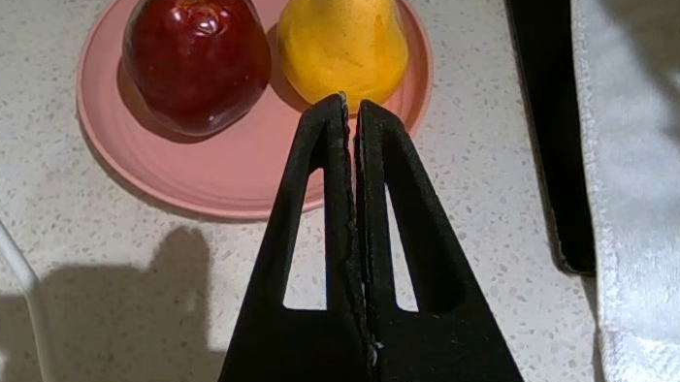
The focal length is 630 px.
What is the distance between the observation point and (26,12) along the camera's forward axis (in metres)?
0.344

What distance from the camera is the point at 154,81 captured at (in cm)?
26.3

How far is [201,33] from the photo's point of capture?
0.830 feet

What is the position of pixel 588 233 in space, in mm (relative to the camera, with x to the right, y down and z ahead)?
(117, 20, 311)

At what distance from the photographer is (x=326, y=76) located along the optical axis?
0.960 feet

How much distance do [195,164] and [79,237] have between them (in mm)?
64

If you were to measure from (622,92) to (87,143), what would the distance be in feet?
0.940

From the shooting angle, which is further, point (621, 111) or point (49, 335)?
point (621, 111)

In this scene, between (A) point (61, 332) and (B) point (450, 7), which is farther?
(B) point (450, 7)

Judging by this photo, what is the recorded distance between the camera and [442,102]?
345 millimetres

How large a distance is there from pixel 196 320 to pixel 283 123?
4.18 inches

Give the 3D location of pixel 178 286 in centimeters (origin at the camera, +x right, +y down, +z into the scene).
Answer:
(-7.2, 4.2, 27.6)

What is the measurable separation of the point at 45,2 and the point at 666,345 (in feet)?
1.203

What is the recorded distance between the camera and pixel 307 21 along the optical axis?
0.284 m

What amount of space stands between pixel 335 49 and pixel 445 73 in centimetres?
9.5

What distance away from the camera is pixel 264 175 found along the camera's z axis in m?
0.303

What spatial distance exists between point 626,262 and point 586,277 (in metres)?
0.018

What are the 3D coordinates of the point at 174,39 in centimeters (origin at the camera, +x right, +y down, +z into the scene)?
(-6.9, -6.3, 25.3)

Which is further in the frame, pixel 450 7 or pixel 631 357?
pixel 450 7

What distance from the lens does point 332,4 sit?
0.272 meters

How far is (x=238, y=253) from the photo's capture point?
0.286 meters
